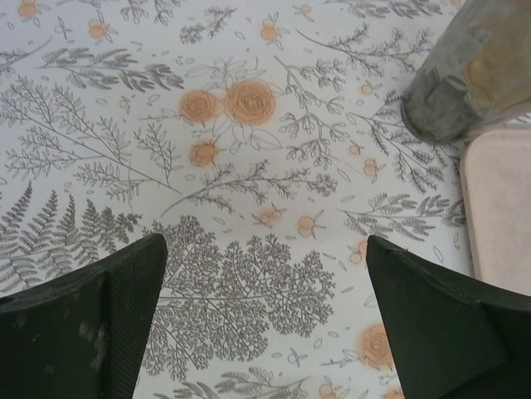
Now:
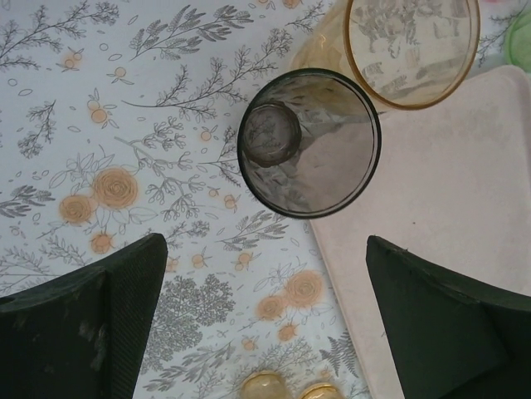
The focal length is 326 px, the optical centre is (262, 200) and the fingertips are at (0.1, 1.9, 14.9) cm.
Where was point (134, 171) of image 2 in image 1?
[278, 94]
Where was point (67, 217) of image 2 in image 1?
[184, 110]
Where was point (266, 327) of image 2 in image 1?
[365, 379]
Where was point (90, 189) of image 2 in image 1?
[223, 93]
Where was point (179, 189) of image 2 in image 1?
[318, 130]
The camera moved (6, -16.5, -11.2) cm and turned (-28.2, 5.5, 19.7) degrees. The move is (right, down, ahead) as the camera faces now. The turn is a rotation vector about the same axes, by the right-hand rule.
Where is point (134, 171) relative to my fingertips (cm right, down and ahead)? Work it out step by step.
In image 1: (278, 94)
Lens distortion: small
Without the rotation = (278, 94) rotated by (28.2, -5.5, -19.7) degrees = (161, -130)
Disparity in y = -130 − 171 = -301 px
Pixels from centre = -130 − 200 = -330 px
Depth = (focal length × move down − pixels from centre × move ahead) / disparity = (326 × (-16.5) − (-330) × (-11.2)) / (-301) = (-5379 − 3696) / (-301) = -9075 / (-301) = 30.1 cm
Right of the camera = (x − centre x) × depth / focal length = (134 − 262) × 30.1 / 326 = -11.8 cm
Down from the camera = (y − centre y) × depth / focal length = (171 − 200) × 30.1 / 326 = -2.7 cm
Offset = (right, down, depth) − fingertips = (-11.8, -2.7, 30.1) − (0.1, 1.9, 14.9) = (-11.9, -4.6, 15.2) cm
Would the fingertips close on that exact spot? no
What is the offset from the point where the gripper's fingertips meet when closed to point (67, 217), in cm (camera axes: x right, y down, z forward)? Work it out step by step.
In image 1: (184, 110)
Lens distortion: small
Without the rotation = (184, 110) rotated by (28.2, -5.5, -19.7) degrees = (52, -59)
Disparity in y = -59 − 217 = -276 px
Pixels from centre = -59 − 200 = -259 px
Depth = (focal length × move down − pixels from centre × move ahead) / disparity = (326 × (-16.5) − (-259) × (-11.2)) / (-276) = (-5379 − 2900.8) / (-276) = -8279.8 / (-276) = 30.0 cm
Right of the camera ≈ -18.1 cm
Down from the camera ≈ 1.6 cm
Offset = (right, down, depth) − fingertips = (-18.1, 1.6, 30.0) − (0.1, 1.9, 14.9) = (-18.2, -0.3, 15.1) cm
Would the fingertips close on that exact spot? no
